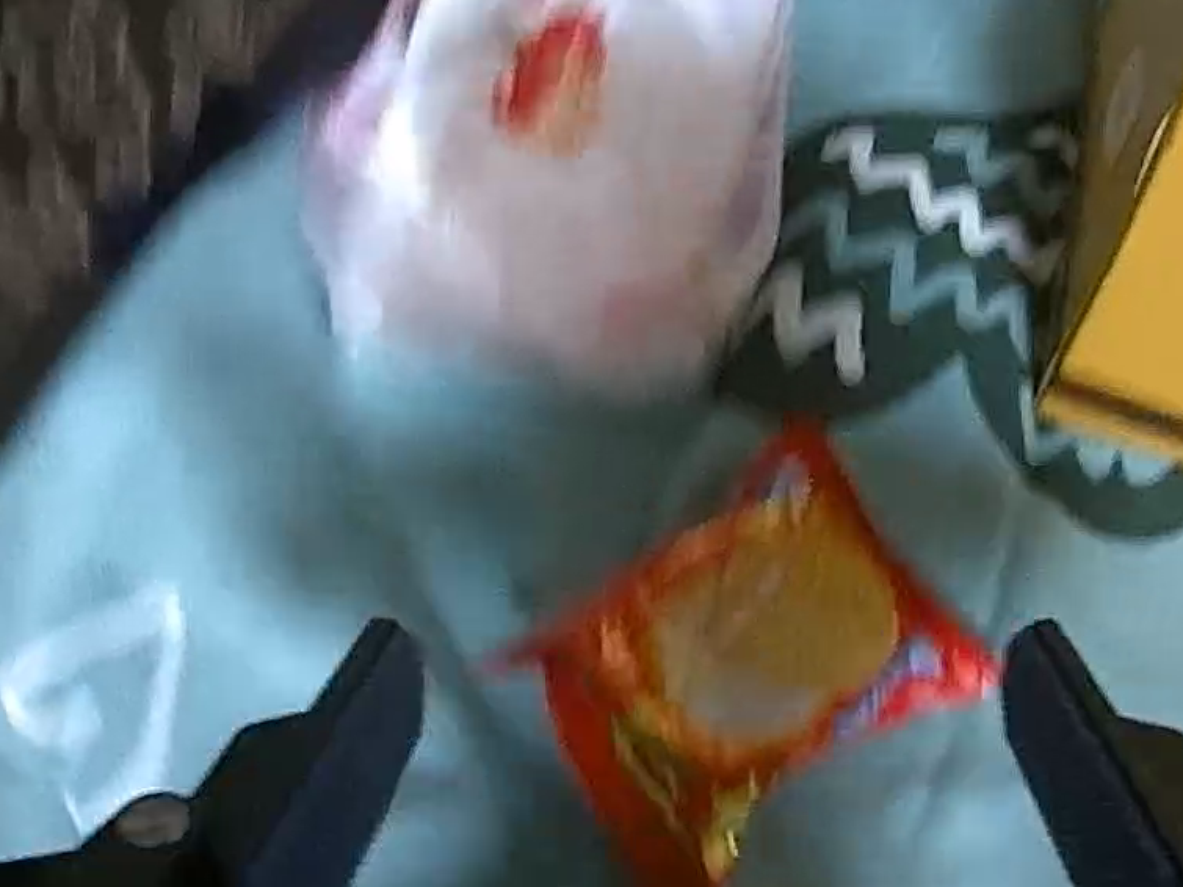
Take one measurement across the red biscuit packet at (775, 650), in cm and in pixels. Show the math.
True span: about 7.1 cm
Opposite edges: (590, 802), (896, 553)
Span in pixels = sqrt((896 - 590)^2 + (802 - 553)^2) = 395 px
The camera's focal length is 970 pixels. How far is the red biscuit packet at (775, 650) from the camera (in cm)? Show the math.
Depth = focal length * true span / span in pixels = 970 * 7.1 / 395 = 17.4 cm
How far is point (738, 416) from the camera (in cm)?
20.1
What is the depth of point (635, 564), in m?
0.179
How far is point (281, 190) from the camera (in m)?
0.204
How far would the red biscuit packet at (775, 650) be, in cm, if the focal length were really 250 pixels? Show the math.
Depth = focal length * true span / span in pixels = 250 * 7.1 / 395 = 4.5 cm
